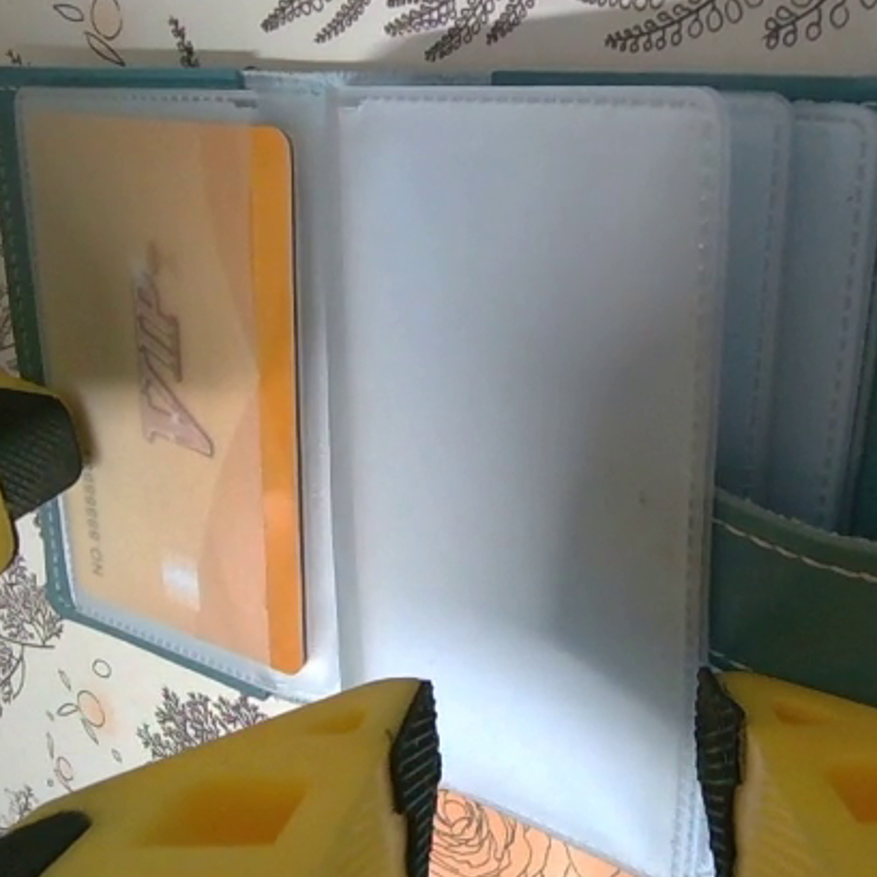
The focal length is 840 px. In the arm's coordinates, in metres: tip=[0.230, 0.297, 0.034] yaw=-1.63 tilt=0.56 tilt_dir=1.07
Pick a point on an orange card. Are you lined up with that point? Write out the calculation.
Orange card: at (155, 374)
Spot straight below the gripper: (601, 678)
Offset right in the picture ≈ -0.080 m
Offset up in the picture ≈ 0.030 m
Picture right, in the arm's axes = (cos(yaw), sin(yaw)) = (cos(-1.63), sin(-1.63)) = (-0.059, -0.998)
Picture up, in the arm's axes = (-sin(yaw), cos(yaw)) = (0.998, -0.059)
Move = offset right × picture right + offset up × picture up = -0.080 × (-0.059, -0.998) + 0.030 × (0.998, -0.059) = (0.035, 0.078) m
Target = tip + move = (0.230, 0.297) + (0.035, 0.078) = (0.265, 0.375) m
Length of the move = √(0.035² + 0.078²) = 0.085 m
Lined up (within 0.02 m)? 0.085 ≥ 0.02, so no
